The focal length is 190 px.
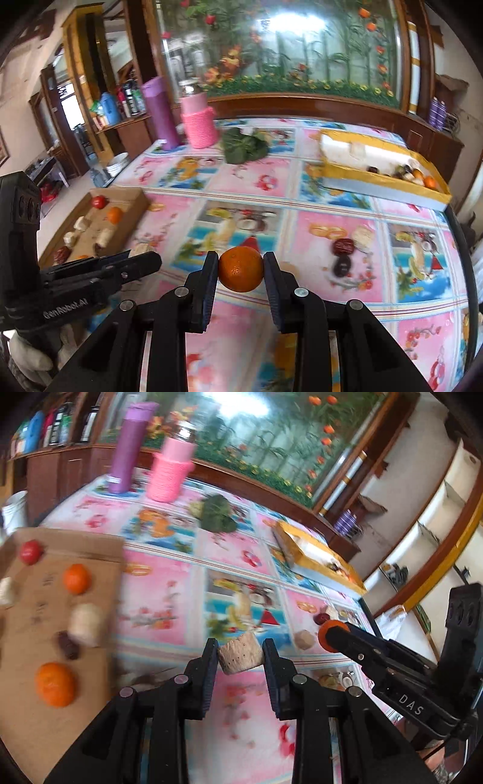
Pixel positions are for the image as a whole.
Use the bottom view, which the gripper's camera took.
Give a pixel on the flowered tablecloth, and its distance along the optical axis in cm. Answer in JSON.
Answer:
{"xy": [169, 585], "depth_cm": 21.8}

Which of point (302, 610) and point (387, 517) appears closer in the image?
point (302, 610)

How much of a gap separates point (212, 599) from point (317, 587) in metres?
0.277

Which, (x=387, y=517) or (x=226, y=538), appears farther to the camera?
(x=387, y=517)

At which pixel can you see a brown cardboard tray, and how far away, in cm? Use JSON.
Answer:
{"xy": [100, 549], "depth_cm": 17.3}

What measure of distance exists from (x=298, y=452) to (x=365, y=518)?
0.974m

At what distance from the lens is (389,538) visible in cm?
121.3

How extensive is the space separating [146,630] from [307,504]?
1.536 metres

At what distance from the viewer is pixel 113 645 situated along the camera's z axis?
5.52 inches

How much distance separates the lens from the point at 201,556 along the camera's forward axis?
0.924 ft

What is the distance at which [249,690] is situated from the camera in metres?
0.176

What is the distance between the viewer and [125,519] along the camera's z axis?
0.840 feet

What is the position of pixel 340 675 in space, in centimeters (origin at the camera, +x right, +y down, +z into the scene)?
(16.1, 13.1, 24.9)

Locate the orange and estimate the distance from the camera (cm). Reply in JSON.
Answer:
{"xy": [325, 632], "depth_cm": 15.5}

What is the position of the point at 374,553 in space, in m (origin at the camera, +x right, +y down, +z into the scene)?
(1.230, -0.383, 1.358)

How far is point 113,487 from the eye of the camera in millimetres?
284

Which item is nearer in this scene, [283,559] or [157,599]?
[157,599]

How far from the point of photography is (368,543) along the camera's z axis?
1.430 metres

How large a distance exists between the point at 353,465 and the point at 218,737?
6.098ft

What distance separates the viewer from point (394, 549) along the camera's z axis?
0.976 metres
